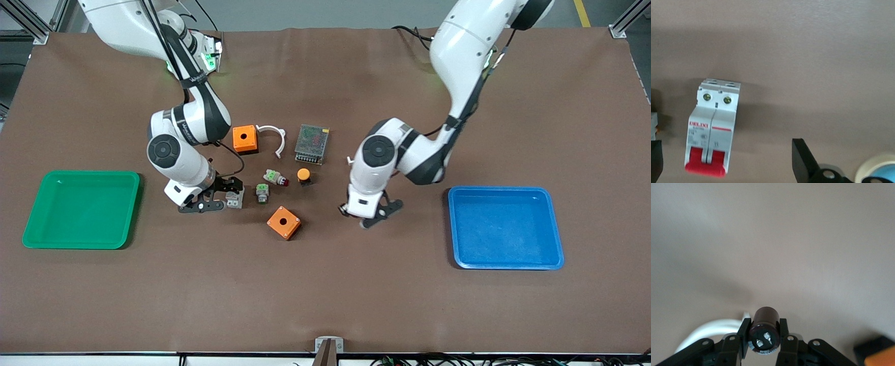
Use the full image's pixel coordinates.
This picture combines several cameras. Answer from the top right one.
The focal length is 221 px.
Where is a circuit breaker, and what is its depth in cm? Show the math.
Location: (711, 133)
Opposite edges: (687, 124), (733, 130)
Apparent size = sqrt((733 - 687)^2 + (130 - 124)^2) = 46 px
Real size ≈ 3.6 cm
Depth = focal length * real size / apparent size = 221 * 3.6 / 46 = 17.3 cm
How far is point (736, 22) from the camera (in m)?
0.219
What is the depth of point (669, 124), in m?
0.243
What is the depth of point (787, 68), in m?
0.225
